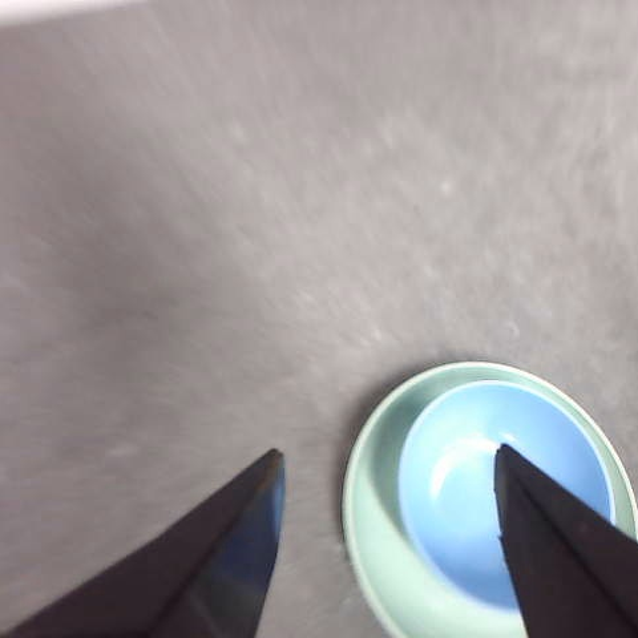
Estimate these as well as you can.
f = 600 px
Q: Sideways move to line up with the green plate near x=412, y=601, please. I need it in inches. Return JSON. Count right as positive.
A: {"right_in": 0.5}
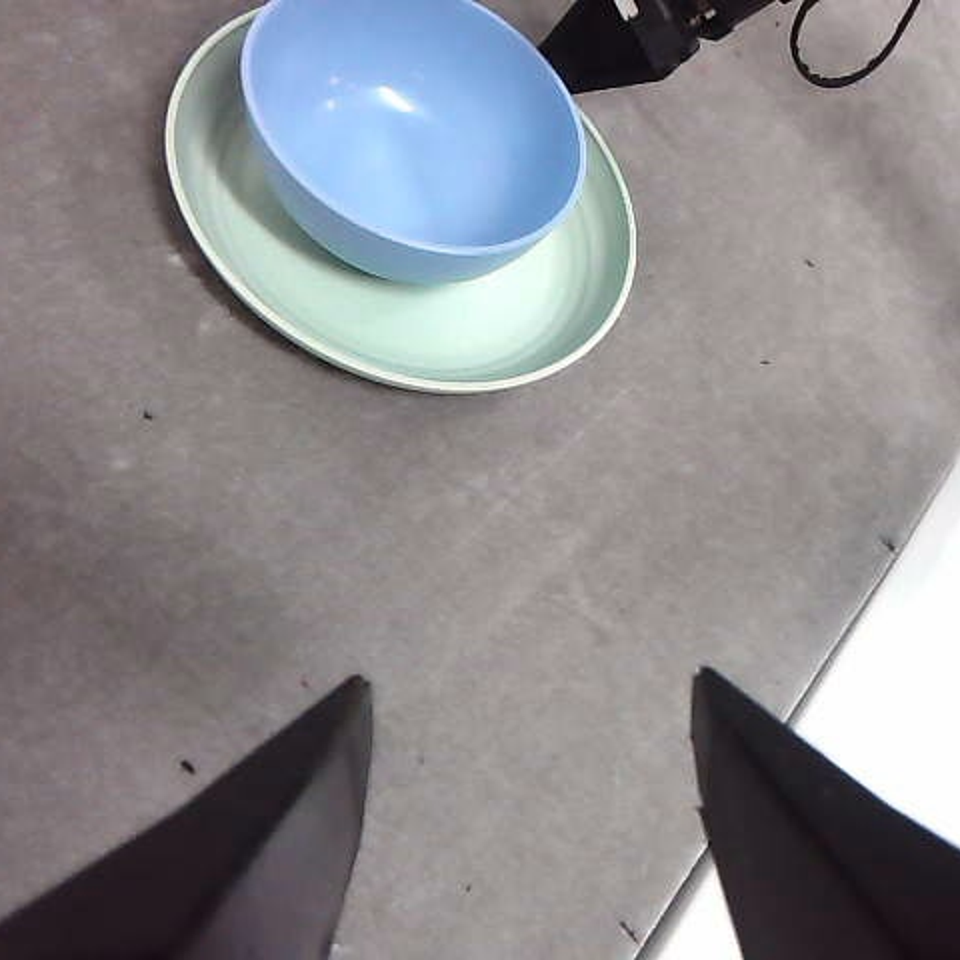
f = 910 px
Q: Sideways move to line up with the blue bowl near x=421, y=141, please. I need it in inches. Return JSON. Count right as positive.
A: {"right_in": -2.1}
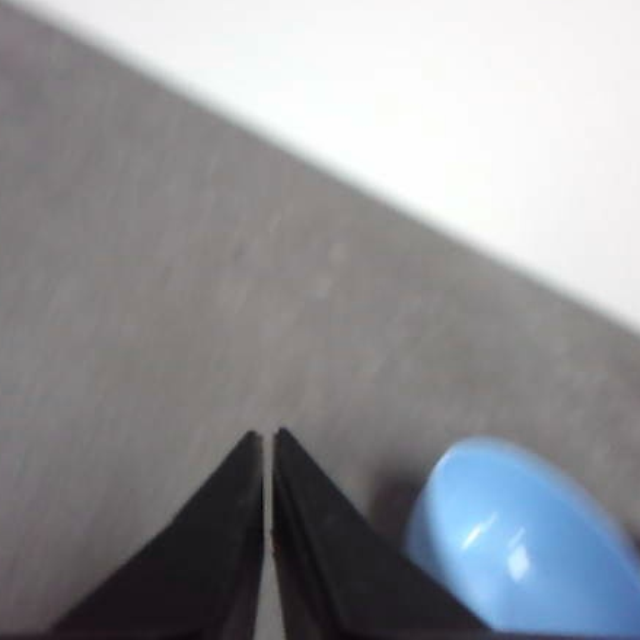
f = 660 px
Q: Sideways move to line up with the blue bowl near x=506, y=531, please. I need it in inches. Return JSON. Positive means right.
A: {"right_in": 5.0}
